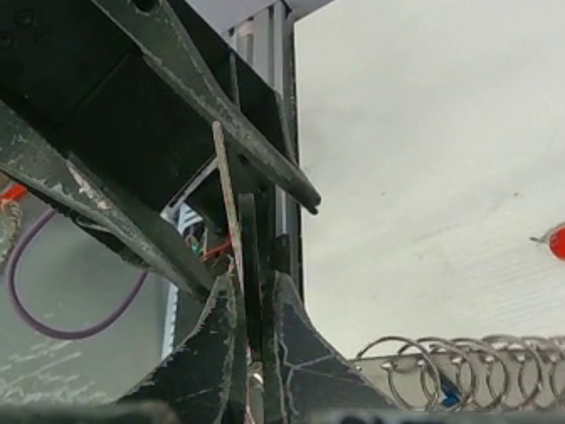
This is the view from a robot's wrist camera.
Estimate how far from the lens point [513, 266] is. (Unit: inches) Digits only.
17.0
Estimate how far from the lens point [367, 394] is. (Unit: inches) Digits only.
3.3
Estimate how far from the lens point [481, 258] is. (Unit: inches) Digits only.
17.7
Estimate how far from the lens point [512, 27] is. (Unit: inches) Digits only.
21.8
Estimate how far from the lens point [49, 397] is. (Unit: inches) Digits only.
24.5
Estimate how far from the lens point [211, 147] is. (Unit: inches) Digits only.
9.7
